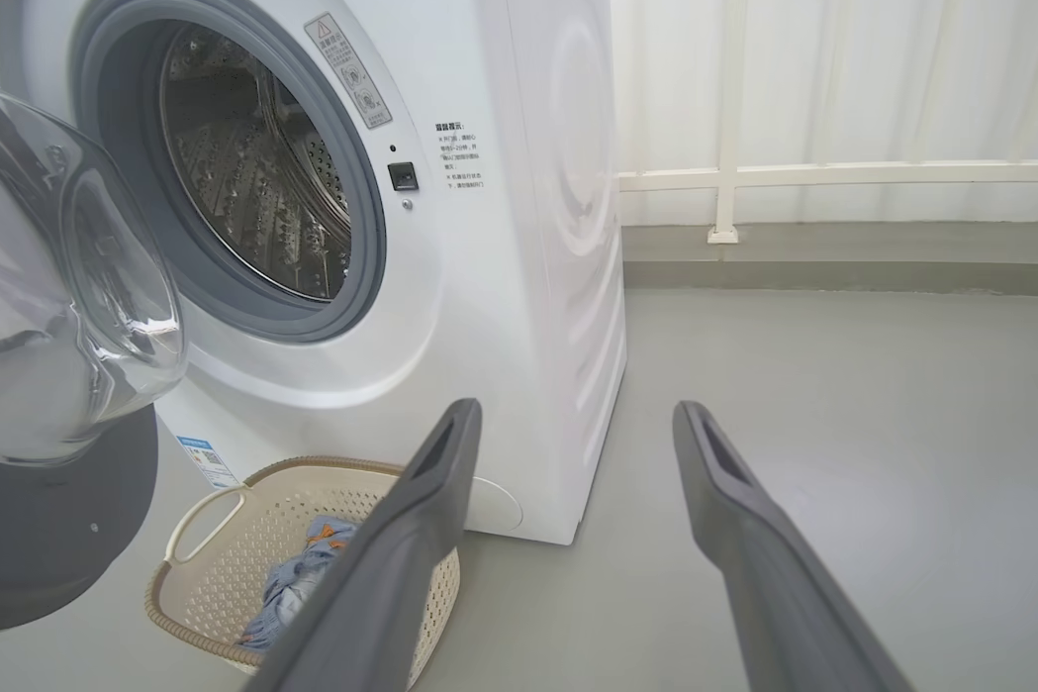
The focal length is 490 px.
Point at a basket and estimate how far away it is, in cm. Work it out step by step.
Position in the image: (204, 591)
Edges: (184, 641), (320, 457)
Apparent size = √((320 − 184)² + (641 − 457)²) = 229 px
Physical size ≈ 23.7 cm
Distance from the camera = focal length × physical size / apparent size = 490 × 23.7 / 229 = 50.7 cm
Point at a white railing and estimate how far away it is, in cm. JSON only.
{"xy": [727, 178], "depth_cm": 116.0}
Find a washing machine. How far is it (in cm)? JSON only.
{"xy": [349, 126], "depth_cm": 38.7}
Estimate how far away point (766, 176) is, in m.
1.15
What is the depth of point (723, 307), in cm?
110.7
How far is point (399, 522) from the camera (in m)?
0.07
